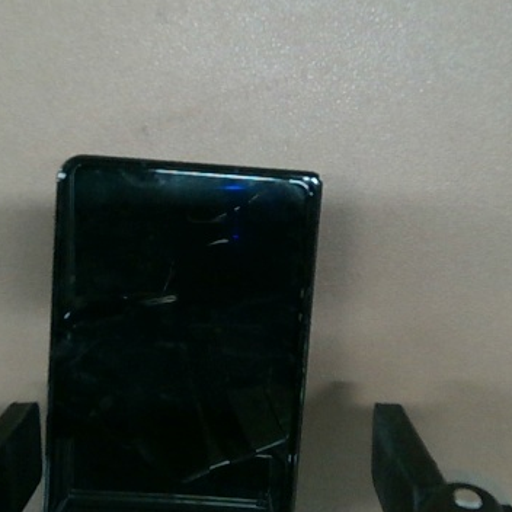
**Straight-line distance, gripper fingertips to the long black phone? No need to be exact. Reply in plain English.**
The distance separating the long black phone from the fingertips is 3 centimetres.

